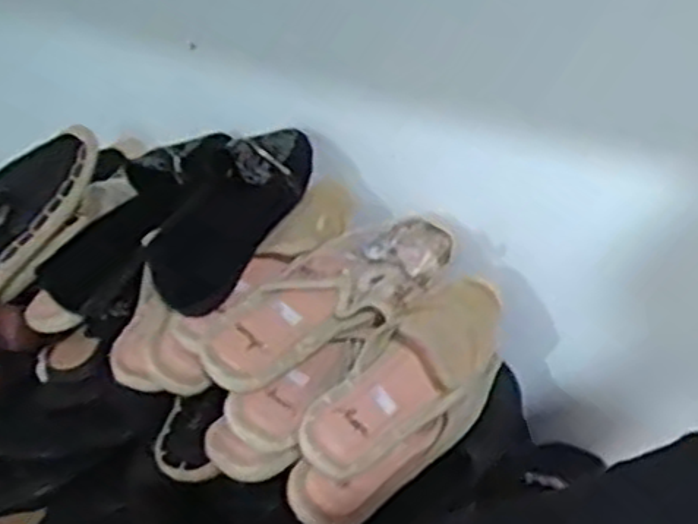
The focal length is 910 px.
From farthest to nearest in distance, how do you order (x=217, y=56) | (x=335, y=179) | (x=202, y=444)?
(x=217, y=56)
(x=335, y=179)
(x=202, y=444)

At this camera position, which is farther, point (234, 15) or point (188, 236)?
point (234, 15)

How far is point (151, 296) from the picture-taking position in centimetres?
78.2

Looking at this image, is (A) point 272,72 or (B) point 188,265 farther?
(A) point 272,72

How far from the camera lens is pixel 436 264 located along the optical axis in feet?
2.58

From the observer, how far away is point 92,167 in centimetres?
88.8

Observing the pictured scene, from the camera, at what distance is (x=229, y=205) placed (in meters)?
0.79

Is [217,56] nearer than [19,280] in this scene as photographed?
No

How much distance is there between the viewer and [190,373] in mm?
717

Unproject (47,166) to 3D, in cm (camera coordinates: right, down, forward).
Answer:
(-28.3, -9.0, 86.1)

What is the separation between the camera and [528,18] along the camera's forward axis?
1.05m

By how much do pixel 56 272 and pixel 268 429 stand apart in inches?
10.24

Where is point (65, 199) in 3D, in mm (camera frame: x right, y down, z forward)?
(-263, -58, 851)

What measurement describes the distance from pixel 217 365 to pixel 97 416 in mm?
182

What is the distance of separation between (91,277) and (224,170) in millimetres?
146

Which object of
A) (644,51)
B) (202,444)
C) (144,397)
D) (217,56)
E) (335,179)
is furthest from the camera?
(644,51)

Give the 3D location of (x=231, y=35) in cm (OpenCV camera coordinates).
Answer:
(-11.8, -22.8, 92.2)

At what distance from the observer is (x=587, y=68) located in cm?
112.2

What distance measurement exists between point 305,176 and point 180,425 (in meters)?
0.24

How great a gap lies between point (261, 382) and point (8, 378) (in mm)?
291

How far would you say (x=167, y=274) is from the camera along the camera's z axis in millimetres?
780

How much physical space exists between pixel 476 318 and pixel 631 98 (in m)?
0.52

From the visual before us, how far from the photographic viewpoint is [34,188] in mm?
851
